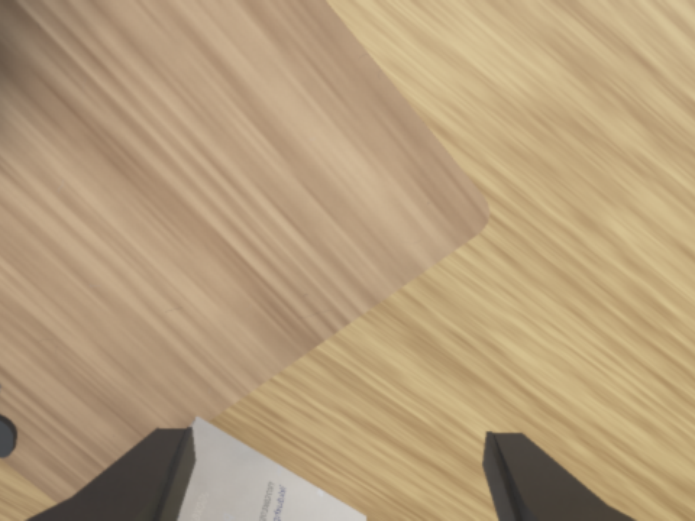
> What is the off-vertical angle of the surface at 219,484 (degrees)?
0°
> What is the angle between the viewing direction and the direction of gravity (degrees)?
26°
